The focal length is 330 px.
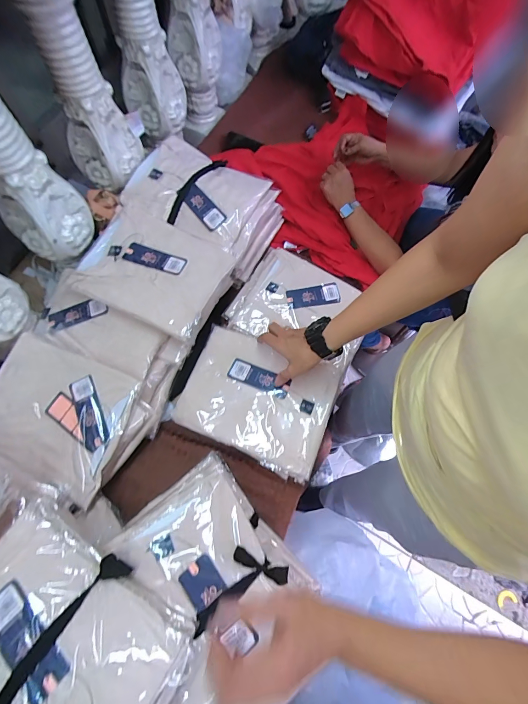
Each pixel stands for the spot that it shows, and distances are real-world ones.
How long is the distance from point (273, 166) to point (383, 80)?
1.452 feet

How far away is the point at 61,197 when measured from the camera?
0.601 m

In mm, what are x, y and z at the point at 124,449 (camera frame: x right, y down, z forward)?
(-241, 168, 572)

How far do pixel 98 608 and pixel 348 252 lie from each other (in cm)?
82.5

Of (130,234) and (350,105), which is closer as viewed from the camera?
(130,234)

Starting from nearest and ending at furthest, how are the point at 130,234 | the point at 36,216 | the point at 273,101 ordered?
the point at 36,216 < the point at 130,234 < the point at 273,101

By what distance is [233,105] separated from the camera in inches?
38.88

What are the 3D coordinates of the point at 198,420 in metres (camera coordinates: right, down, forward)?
(-0.123, 0.128, 0.616)

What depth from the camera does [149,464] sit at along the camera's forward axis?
631 mm

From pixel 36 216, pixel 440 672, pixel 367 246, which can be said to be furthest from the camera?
pixel 367 246

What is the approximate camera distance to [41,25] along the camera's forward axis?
19.64 inches

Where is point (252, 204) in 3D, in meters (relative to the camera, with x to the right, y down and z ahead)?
(-0.024, -0.314, 0.696)

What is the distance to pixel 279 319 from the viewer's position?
72.2 centimetres

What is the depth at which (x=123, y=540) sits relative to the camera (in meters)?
0.455

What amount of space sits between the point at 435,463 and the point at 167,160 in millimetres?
764

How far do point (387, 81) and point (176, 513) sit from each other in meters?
1.223

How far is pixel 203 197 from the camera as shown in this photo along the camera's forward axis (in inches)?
26.71

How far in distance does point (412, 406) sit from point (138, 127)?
0.767 m

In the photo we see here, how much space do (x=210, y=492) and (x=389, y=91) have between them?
116.4 cm

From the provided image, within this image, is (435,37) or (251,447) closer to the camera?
(251,447)

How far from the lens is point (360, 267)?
0.820m

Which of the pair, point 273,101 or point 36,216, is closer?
point 36,216

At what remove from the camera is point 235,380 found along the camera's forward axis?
0.635 meters
